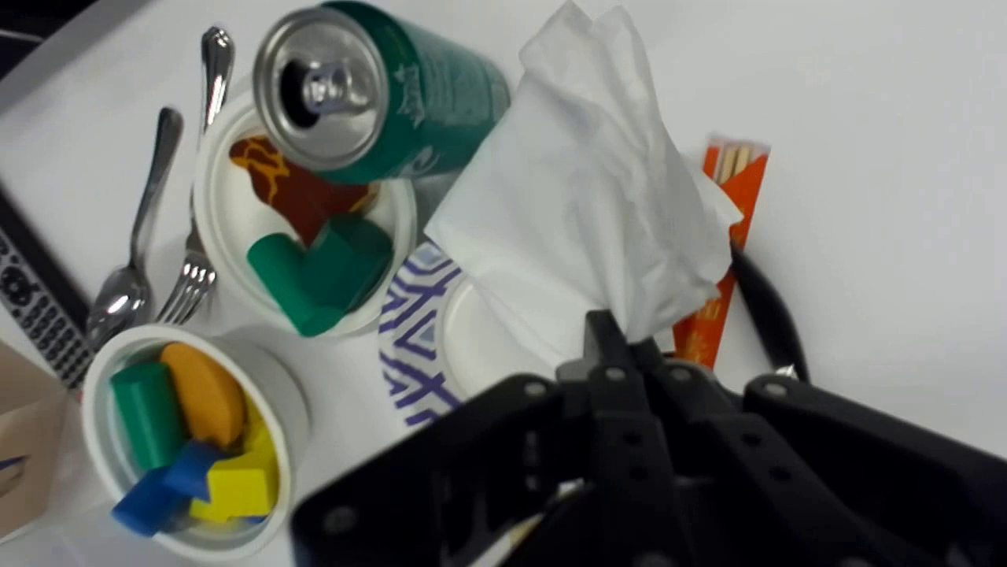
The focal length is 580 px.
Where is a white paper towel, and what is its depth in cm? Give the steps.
Pixel: (578, 223)
Edge pixels: (452, 257), (668, 136)
Apparent span = √((668 - 452)² + (257 - 136)²) = 248 px
Physical span ≈ 7.5 cm
Distance = focal length × physical span / apparent span = 580 × 7.5 / 248 = 17.5 cm
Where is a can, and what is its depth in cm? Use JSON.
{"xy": [382, 101], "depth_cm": 18.9}
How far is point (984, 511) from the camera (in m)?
0.089
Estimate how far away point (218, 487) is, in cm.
31.4
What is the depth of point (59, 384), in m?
0.454
